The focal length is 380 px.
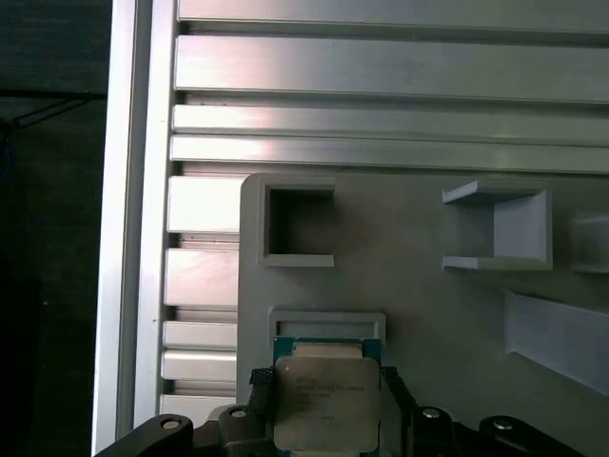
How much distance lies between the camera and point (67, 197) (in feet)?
3.429

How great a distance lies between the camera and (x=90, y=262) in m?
1.033

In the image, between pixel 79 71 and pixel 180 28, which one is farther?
pixel 79 71

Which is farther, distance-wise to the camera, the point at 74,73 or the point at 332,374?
the point at 74,73

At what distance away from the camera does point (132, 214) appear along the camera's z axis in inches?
8.20

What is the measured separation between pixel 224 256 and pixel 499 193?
0.455 ft

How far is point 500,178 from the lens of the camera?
0.207 m

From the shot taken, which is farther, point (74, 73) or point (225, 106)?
point (74, 73)

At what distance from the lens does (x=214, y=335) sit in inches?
8.07

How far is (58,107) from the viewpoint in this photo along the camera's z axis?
3.144 ft

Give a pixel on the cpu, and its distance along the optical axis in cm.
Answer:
(324, 398), 15.0 cm

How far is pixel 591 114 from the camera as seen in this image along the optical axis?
20.9cm

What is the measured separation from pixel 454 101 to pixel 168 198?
167mm

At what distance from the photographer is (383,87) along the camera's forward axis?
20.8 centimetres

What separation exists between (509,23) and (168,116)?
197 millimetres

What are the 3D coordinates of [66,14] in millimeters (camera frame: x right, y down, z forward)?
(-682, -627, 1076)

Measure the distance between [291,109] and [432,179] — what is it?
85mm

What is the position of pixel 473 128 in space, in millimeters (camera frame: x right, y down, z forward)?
(94, -58, 208)
